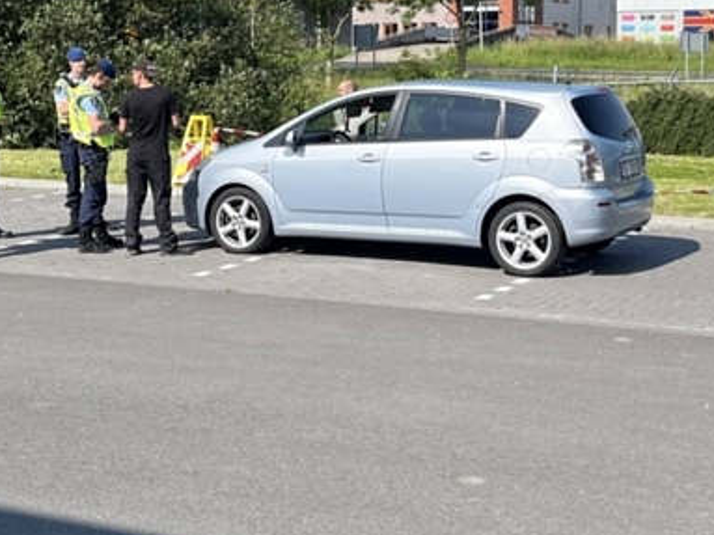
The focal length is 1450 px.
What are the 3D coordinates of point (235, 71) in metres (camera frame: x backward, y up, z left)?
(-24.63, 3.36, 2.08)

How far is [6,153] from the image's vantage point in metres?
22.9

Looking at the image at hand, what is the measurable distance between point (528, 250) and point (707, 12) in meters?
66.6

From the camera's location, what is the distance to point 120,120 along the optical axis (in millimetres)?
13060

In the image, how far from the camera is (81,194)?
14.1 meters

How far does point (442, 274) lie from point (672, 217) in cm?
459

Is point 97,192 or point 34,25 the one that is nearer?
point 97,192

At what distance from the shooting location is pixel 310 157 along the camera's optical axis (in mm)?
12762

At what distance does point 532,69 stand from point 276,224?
126ft

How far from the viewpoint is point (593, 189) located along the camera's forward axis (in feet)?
38.5

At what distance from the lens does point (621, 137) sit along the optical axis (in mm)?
12279

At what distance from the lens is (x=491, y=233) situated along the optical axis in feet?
39.7

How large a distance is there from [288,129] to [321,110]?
349 millimetres

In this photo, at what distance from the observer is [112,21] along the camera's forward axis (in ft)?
79.5

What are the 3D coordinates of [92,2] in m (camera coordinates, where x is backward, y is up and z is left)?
(-23.70, 4.40, 4.41)

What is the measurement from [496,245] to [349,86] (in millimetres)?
3827

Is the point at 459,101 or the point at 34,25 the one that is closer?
the point at 459,101

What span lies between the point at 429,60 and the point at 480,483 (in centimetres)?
4903

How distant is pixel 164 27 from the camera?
2452cm

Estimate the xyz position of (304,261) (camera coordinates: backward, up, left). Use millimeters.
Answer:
(-12911, 57, 467)
